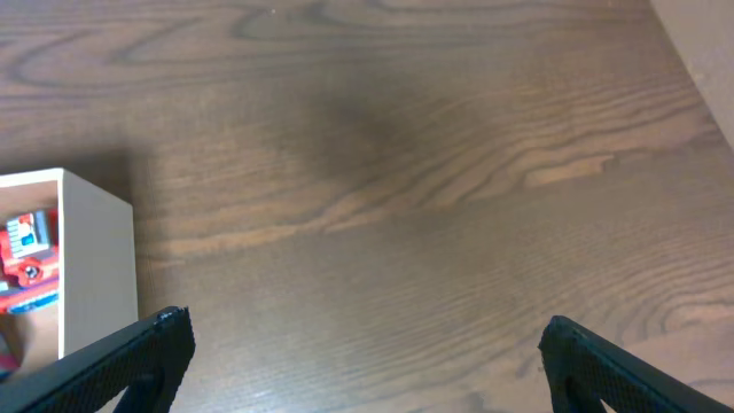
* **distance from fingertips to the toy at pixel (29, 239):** 30.2 centimetres.
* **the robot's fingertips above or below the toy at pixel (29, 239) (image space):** Below.
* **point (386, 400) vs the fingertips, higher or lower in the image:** Lower.
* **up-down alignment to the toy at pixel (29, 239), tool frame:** Down by 6.4 centimetres.
